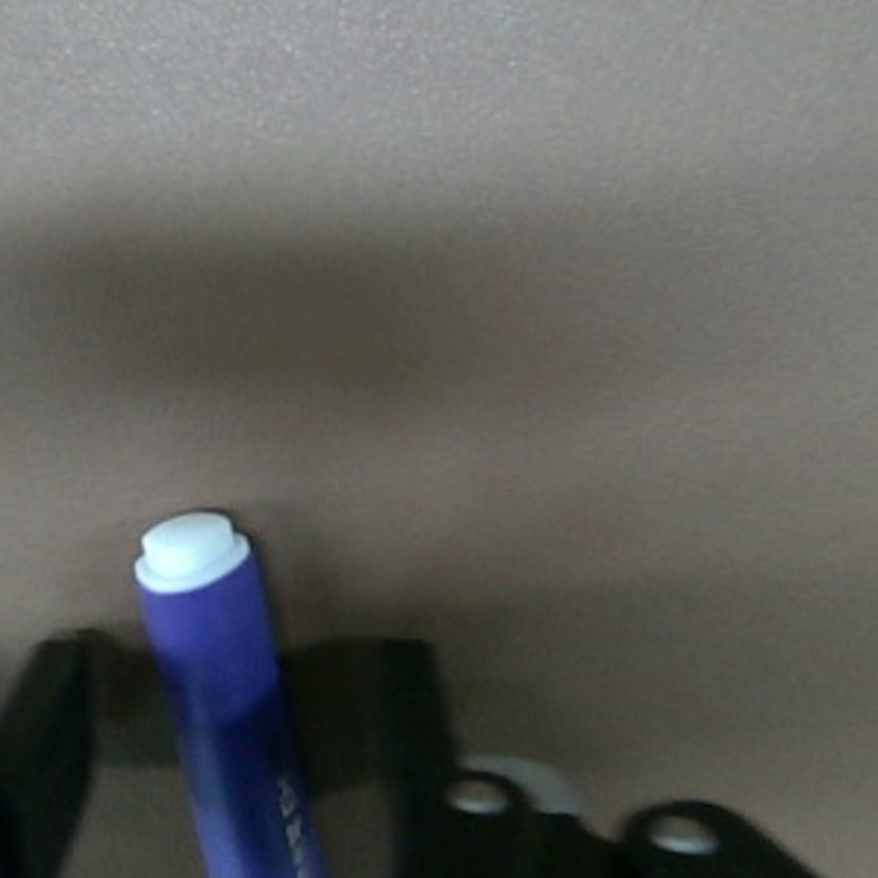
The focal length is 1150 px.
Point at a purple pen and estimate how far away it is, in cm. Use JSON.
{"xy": [207, 664], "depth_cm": 14.3}
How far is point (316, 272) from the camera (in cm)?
14.7
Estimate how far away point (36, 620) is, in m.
0.15
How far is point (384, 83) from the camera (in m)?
0.14
